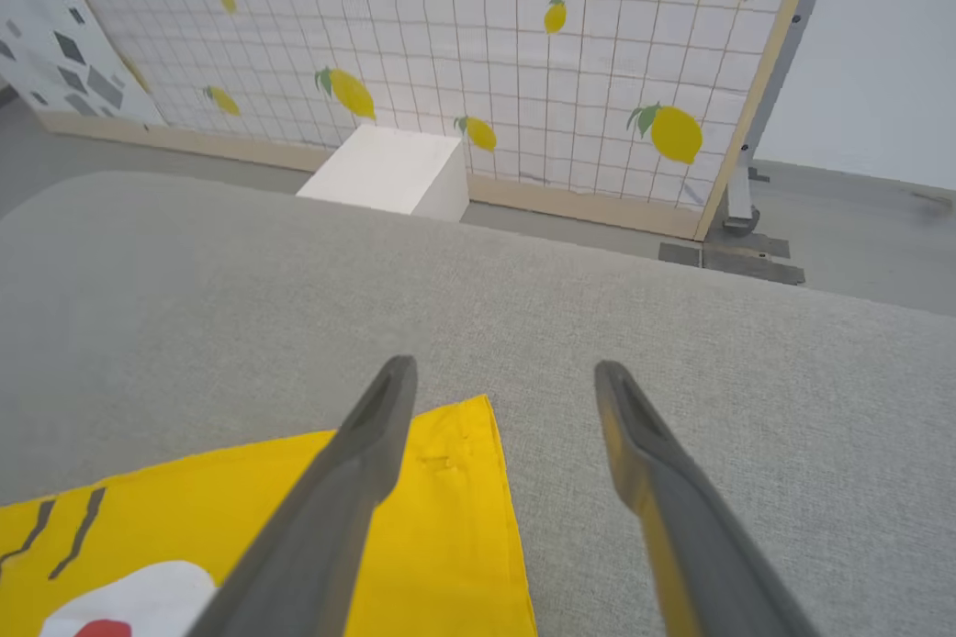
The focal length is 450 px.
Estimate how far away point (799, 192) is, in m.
0.898
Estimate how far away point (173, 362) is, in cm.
29.6
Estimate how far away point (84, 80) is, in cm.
102.7
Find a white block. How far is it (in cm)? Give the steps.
Location: (392, 171)
Endpoints: (328, 159), (466, 182)
Apparent span = √((466 - 328)² + (182 - 159)²) = 140 px
True span ≈ 25.7 cm
Depth = focal length · true span / apparent span = 450 · 25.7 / 140 = 82.6 cm
